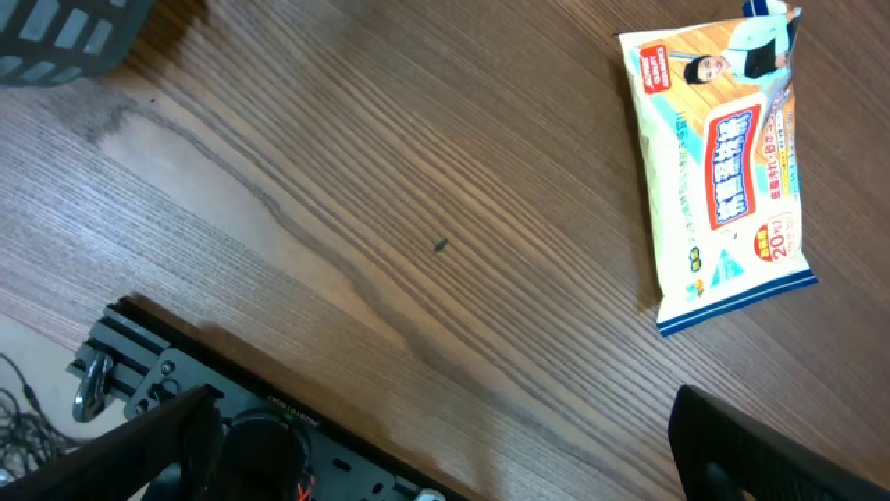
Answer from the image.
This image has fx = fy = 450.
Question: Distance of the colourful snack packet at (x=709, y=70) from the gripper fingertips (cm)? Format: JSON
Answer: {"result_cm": 29.6}

